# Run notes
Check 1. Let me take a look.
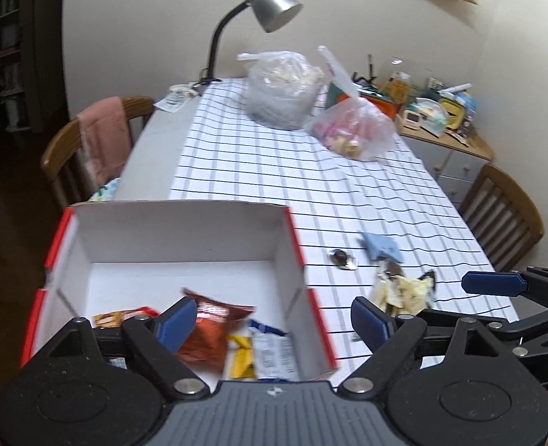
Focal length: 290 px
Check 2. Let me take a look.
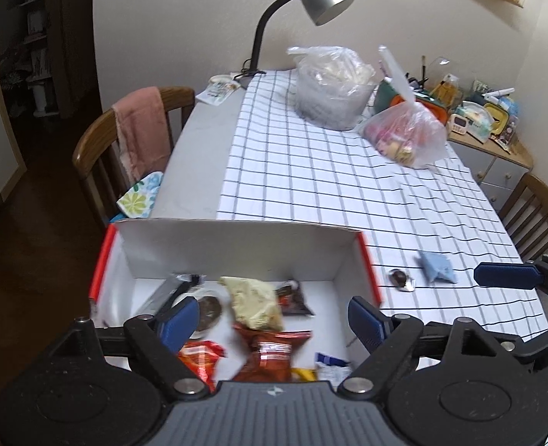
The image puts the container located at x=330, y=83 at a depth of 24.9 inches.
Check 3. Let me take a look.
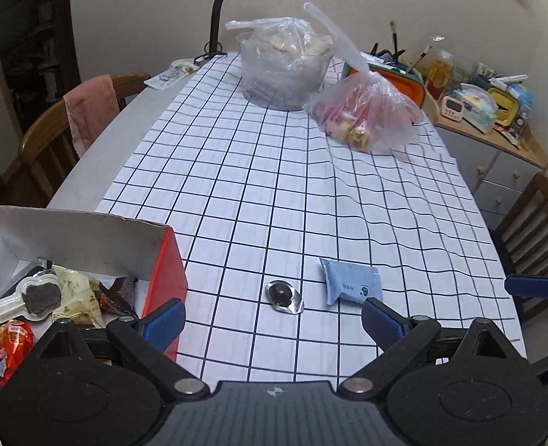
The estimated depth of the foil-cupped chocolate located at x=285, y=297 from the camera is 12.5 inches.
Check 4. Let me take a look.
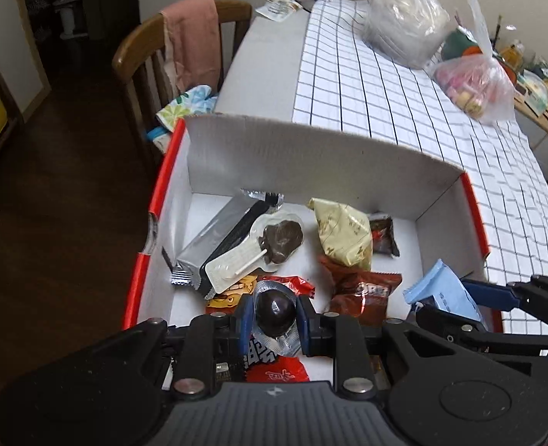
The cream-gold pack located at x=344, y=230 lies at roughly 10.1 inches from the camera.
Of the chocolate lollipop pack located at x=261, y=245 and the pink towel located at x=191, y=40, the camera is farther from the pink towel.
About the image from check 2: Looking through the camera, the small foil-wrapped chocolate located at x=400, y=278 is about 16.0 inches away.
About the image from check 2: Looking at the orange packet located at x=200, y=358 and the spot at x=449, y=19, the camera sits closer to the orange packet located at x=200, y=358.
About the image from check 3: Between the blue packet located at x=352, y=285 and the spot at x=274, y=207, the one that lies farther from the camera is the spot at x=274, y=207.
